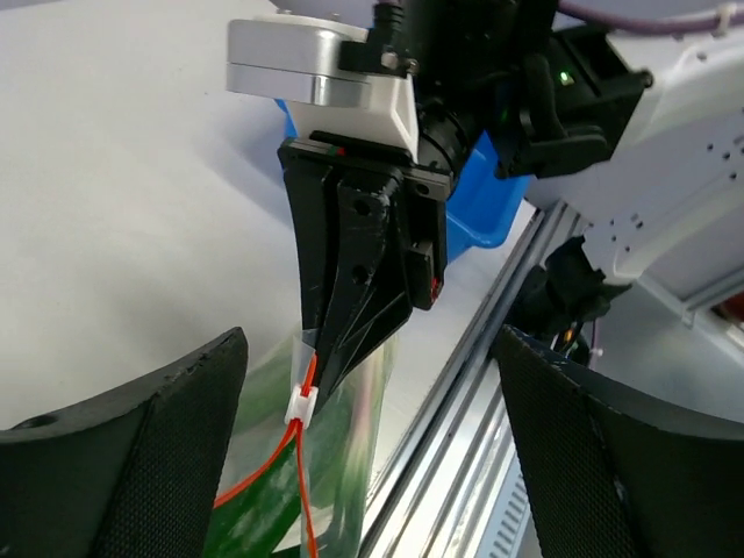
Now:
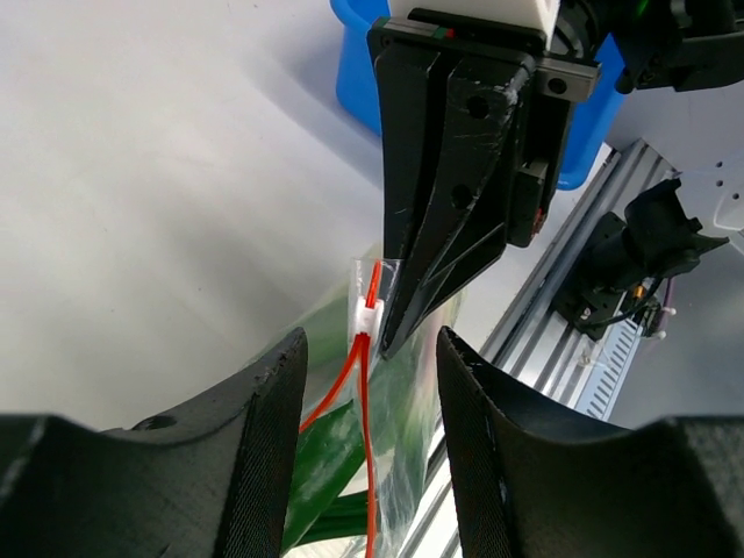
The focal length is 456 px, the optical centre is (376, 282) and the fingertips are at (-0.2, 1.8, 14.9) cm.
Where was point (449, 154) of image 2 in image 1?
[346, 242]
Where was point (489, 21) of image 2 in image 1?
[370, 142]
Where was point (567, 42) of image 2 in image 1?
[441, 149]
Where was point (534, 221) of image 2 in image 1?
[431, 288]
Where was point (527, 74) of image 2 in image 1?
[396, 183]
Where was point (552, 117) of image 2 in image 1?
[426, 210]
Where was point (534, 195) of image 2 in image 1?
[424, 269]
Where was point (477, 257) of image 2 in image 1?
[388, 320]
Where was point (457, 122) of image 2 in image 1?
[349, 218]
